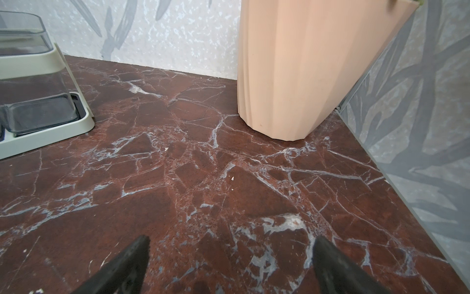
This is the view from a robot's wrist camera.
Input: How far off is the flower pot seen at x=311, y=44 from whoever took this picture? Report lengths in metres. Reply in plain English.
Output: The estimated depth of the flower pot from the camera is 0.168 m.
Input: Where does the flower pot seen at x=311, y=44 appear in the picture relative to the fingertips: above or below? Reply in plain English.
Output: In the picture, the flower pot seen at x=311, y=44 is above the fingertips.
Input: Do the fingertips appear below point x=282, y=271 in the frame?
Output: No.
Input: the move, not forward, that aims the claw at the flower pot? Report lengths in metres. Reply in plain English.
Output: Lining the jaws up with the flower pot requires a translation of 0.082 m right and 0.101 m up.
